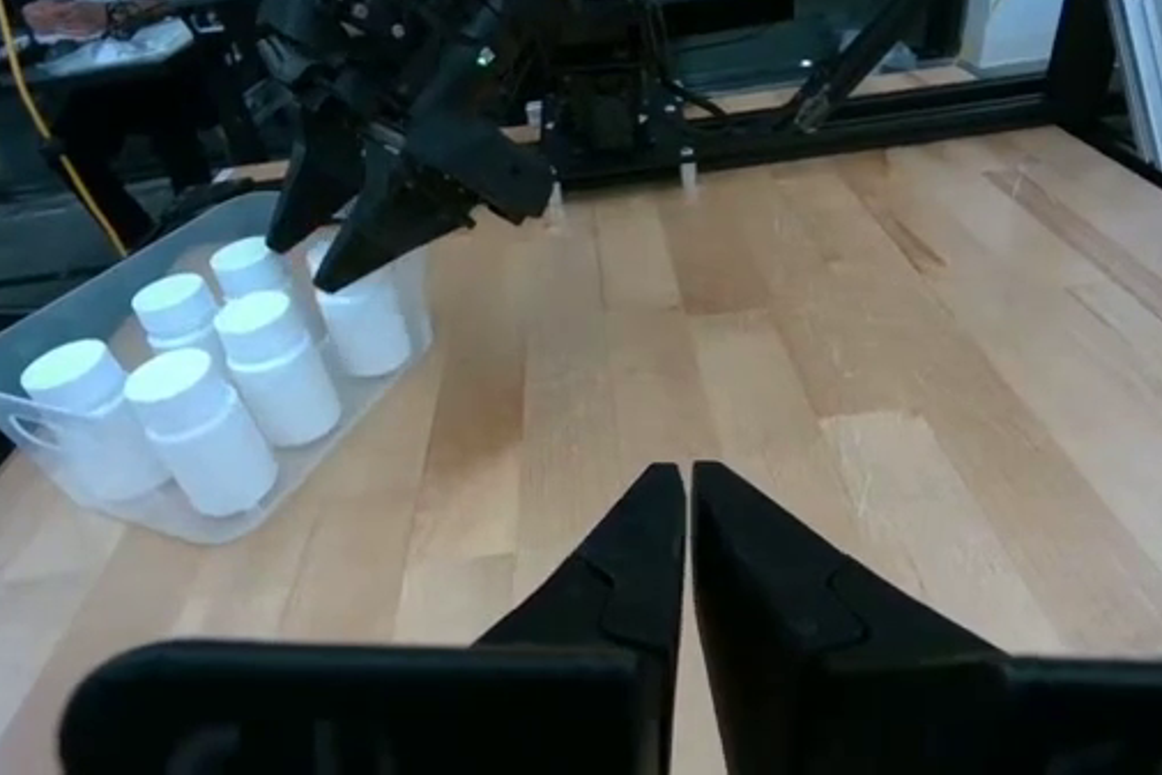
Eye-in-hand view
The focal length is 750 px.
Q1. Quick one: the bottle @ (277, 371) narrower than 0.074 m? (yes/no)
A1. yes

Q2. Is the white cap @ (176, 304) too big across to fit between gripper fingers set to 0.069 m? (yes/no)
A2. no

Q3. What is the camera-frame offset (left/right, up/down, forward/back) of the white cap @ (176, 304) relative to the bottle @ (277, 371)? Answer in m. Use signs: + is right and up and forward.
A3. [-0.057, +0.033, +0.014]

